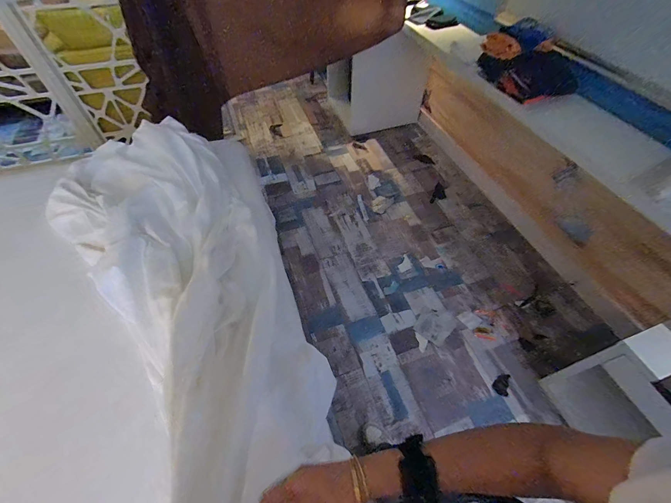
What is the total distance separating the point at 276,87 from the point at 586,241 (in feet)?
7.83

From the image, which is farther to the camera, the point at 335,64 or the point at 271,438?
the point at 335,64

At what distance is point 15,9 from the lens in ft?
4.66

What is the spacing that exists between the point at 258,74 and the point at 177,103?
1.984 feet

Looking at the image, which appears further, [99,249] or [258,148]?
[258,148]

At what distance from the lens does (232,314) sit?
737 millimetres

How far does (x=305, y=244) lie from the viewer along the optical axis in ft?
5.59

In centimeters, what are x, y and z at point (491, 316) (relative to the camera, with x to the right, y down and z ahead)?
(75.3, 31.2, 144.2)

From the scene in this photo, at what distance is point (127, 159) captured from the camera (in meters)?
1.16

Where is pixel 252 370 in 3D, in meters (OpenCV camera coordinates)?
(-0.187, 0.268, 0.675)

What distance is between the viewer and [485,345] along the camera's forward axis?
1349mm

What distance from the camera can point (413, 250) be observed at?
5.661ft

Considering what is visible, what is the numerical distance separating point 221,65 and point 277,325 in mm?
2017

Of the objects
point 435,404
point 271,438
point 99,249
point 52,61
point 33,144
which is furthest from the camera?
point 33,144

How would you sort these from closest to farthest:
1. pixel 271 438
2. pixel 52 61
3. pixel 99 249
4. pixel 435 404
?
pixel 271 438, pixel 99 249, pixel 435 404, pixel 52 61

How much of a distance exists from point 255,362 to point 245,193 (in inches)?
27.91

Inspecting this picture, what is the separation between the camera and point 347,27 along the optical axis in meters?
1.88

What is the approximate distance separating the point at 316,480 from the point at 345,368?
1.02m

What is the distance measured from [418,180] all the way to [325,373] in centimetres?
167.2

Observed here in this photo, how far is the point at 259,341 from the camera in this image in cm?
72.3

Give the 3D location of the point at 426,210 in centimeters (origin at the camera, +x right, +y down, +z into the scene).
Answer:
(58.2, -26.5, 190.8)

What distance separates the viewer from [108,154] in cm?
118.1

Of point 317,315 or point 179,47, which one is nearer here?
point 317,315
